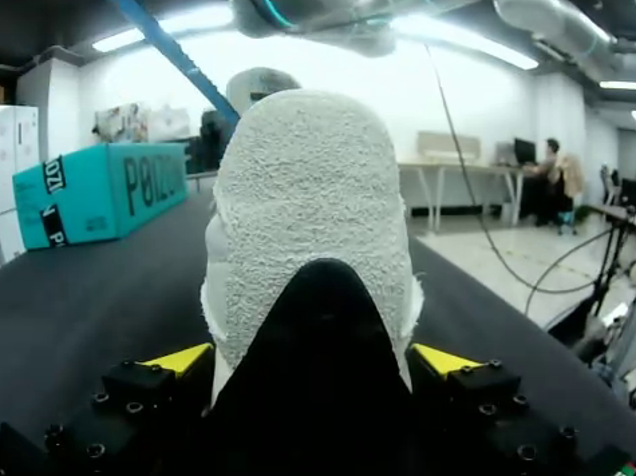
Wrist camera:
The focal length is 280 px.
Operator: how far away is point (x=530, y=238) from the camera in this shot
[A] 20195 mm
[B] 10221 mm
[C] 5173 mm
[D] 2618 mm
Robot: [D] 2618 mm
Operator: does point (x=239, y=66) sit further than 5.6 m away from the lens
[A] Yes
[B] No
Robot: [B] No
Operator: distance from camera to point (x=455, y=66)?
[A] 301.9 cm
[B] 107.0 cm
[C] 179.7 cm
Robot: [A] 301.9 cm
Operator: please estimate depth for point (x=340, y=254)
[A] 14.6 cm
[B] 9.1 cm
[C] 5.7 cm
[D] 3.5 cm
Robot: [B] 9.1 cm
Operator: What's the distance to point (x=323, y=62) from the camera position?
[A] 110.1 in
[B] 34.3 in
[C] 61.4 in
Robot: [A] 110.1 in
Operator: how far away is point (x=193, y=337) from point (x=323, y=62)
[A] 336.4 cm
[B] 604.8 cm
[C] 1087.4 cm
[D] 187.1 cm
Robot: [A] 336.4 cm
